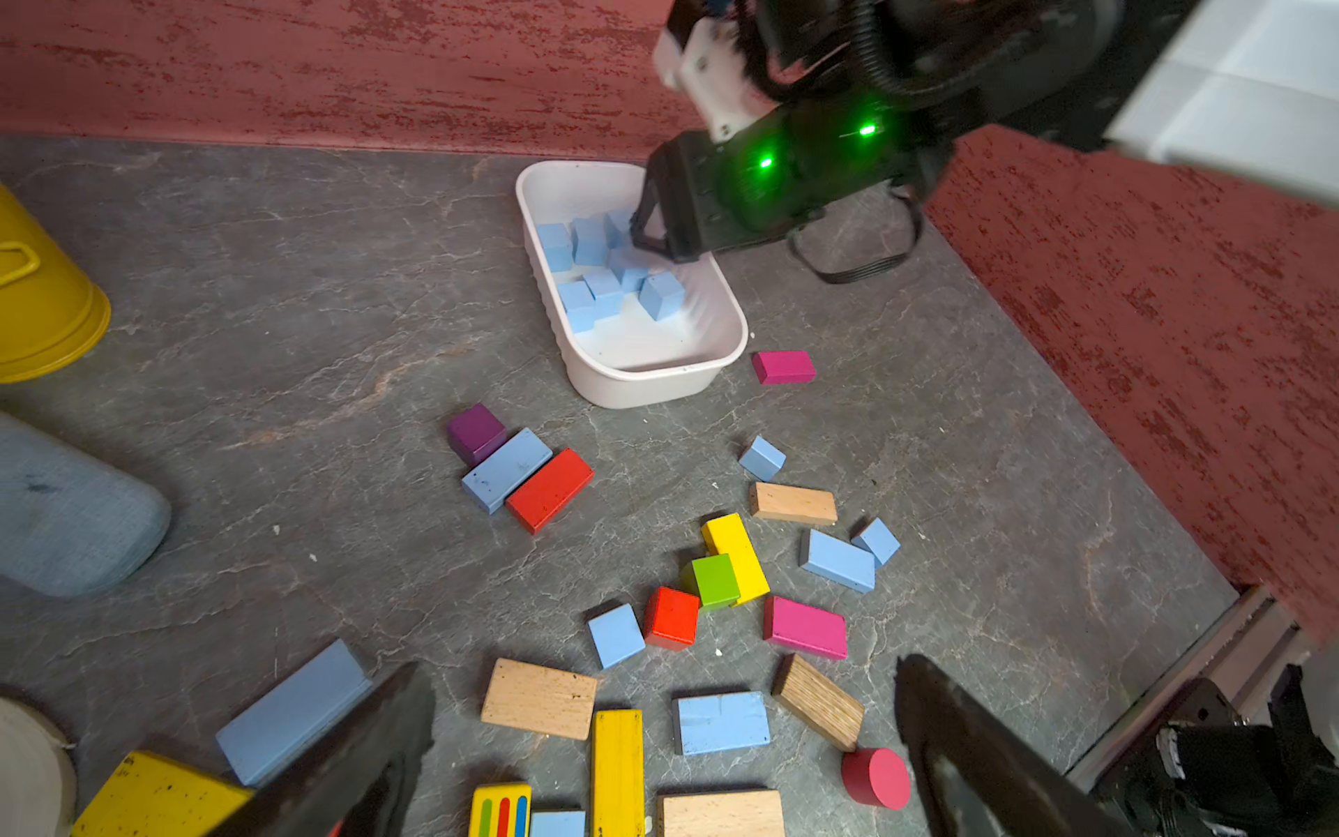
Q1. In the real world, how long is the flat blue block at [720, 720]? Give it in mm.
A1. It comes to about 60 mm.

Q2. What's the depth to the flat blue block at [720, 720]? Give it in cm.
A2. Close to 29.9 cm.

